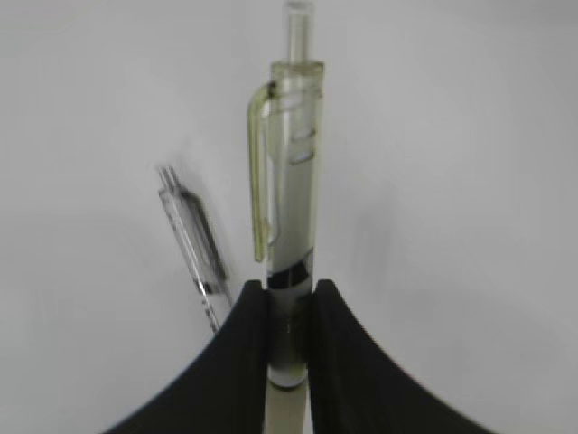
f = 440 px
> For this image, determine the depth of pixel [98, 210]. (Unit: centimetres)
21 centimetres
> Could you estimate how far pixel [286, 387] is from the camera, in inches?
5 inches
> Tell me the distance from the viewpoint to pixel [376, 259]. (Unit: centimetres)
21 centimetres
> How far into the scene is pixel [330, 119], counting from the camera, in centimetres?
21 centimetres
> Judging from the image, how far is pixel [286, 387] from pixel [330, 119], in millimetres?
125 millimetres
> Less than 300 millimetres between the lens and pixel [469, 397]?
yes
